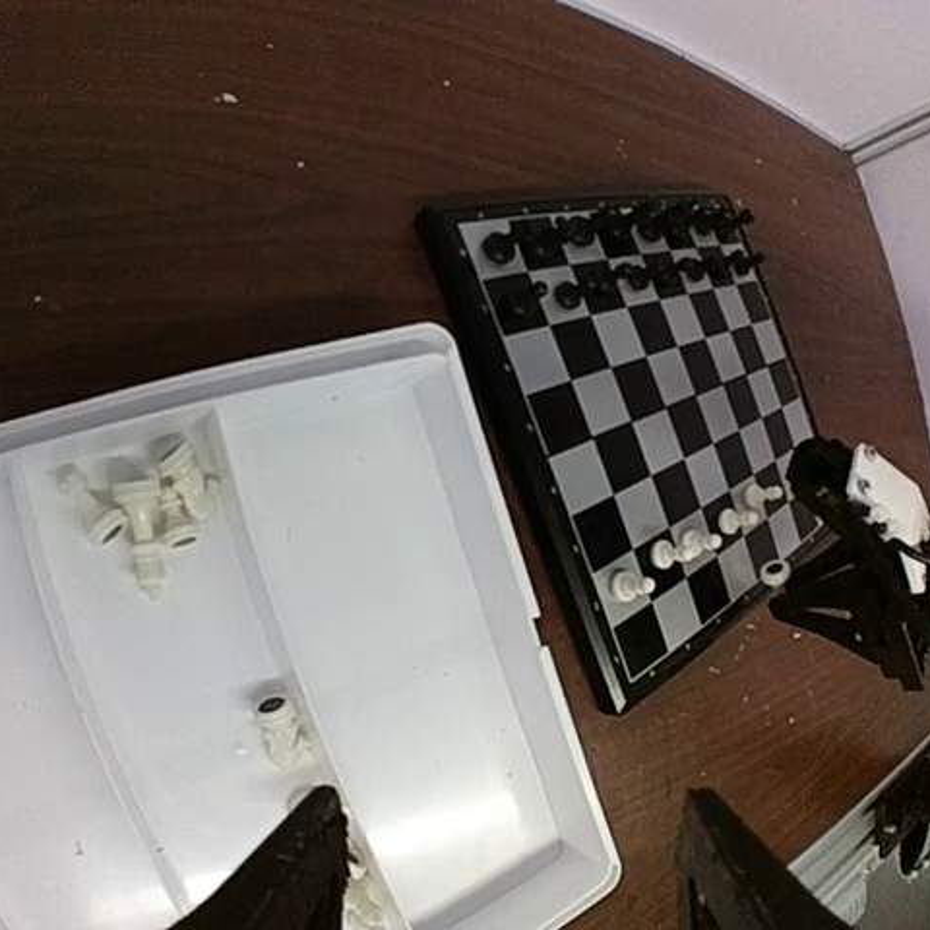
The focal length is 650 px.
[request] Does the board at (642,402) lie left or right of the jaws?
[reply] right
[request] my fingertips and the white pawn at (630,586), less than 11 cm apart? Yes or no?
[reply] no
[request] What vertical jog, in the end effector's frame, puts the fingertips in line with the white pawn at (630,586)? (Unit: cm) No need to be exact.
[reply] 10 down
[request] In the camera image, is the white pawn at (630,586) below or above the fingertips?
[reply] above
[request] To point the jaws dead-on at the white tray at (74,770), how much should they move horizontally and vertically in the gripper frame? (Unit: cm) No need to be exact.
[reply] 17 left, then 9 down
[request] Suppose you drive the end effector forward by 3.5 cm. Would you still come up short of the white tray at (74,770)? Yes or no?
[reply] yes
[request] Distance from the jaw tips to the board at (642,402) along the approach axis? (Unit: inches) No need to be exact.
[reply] 11
